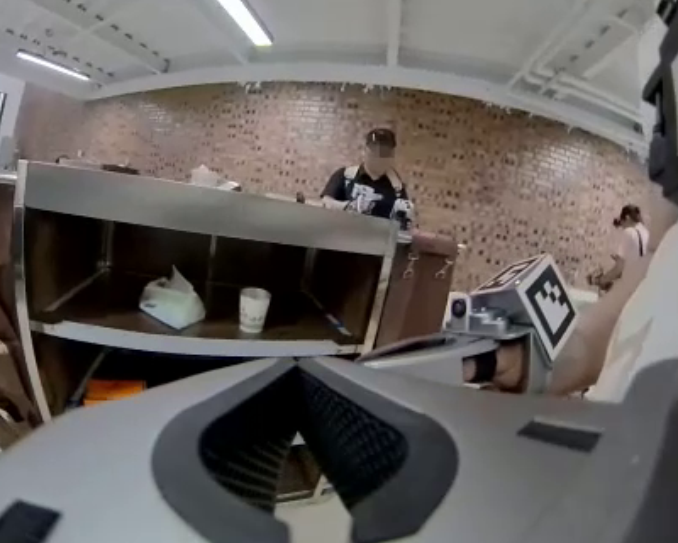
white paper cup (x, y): x=255, y=306
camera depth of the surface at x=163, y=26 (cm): 143.6
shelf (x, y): x=219, y=207
